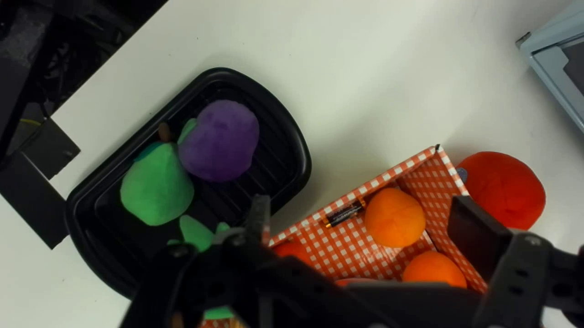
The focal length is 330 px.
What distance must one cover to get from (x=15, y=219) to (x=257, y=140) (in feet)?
0.953

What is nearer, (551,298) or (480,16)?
(551,298)

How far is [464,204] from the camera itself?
145 millimetres

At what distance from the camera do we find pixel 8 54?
0.348 m

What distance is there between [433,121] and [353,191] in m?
0.153

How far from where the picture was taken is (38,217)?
0.372 m

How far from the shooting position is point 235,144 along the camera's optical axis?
0.986 ft

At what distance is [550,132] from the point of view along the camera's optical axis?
35.5cm

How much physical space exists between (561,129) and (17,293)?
623 mm

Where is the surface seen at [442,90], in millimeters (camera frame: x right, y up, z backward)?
(158, 79, -355)

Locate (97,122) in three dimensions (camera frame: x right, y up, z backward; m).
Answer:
(-0.214, 0.046, -0.364)

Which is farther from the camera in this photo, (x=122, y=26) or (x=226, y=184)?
(x=122, y=26)

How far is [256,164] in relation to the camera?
361 millimetres

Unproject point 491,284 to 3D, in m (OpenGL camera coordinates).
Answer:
(0.051, -0.031, -0.087)

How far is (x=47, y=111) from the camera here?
1.225ft

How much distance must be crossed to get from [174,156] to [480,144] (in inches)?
12.35

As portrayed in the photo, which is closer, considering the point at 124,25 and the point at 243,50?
the point at 243,50

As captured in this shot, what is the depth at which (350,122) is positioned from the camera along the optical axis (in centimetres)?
35.8

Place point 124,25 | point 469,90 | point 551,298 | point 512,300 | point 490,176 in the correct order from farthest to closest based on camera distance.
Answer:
1. point 124,25
2. point 469,90
3. point 490,176
4. point 551,298
5. point 512,300

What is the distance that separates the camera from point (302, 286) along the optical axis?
87 millimetres

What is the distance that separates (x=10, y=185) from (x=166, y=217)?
0.202m

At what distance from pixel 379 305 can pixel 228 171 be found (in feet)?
0.783

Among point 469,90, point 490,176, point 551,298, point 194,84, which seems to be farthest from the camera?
point 469,90
